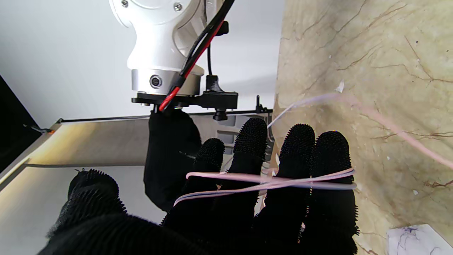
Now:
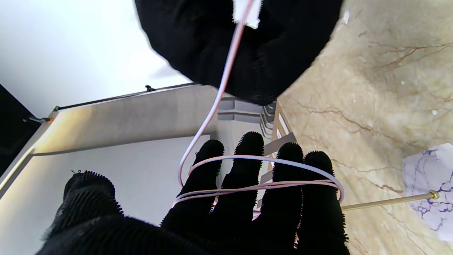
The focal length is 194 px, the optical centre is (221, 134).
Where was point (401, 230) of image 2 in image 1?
out of view
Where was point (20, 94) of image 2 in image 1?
[27, 99]
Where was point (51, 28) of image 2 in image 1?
[71, 45]
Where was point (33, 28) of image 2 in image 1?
[54, 42]
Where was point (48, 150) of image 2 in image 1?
[43, 162]
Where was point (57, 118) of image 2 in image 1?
[59, 131]
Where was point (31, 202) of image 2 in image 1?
[15, 216]
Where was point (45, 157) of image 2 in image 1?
[39, 168]
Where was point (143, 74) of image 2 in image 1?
hidden
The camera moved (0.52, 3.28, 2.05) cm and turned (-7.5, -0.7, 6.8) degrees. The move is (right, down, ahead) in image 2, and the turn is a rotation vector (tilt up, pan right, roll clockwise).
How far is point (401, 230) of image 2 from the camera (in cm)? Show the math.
Match in image 1: out of view, so can't triangulate
Depth by eye ≈ 26.4 cm
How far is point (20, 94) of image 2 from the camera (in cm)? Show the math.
Match in image 1: (27, 99)
Lens distortion: small
Without the rotation = (27, 99) rotated by (7.5, 0.7, -6.8) degrees = (23, 96)
Parallax in x = 23 - 20 = 3 px, too small to triangulate
Depth by eye ≈ 178.2 cm
